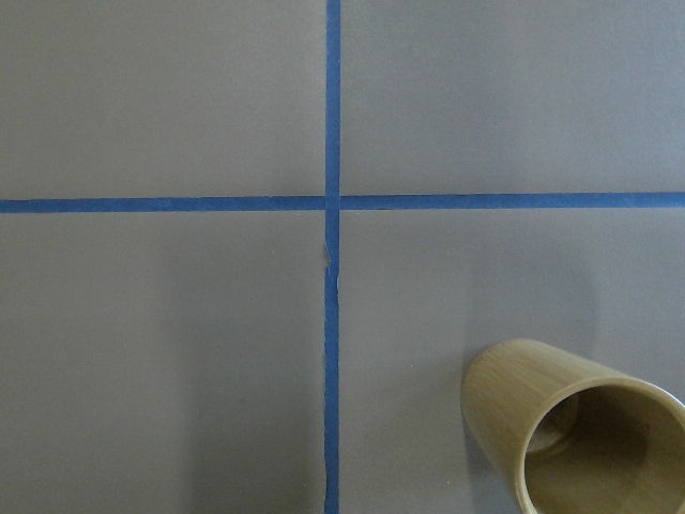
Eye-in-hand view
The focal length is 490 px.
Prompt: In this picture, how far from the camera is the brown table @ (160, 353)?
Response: about 0.352 m

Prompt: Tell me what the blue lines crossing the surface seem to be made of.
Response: blue masking tape

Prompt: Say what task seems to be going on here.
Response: possibly picking up or moving a container

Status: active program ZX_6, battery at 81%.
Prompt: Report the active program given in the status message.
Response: The active program is ZX_6.

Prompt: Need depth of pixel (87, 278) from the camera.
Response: about 0.356 m

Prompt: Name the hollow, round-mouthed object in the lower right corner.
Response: a cylindrical cup or holder

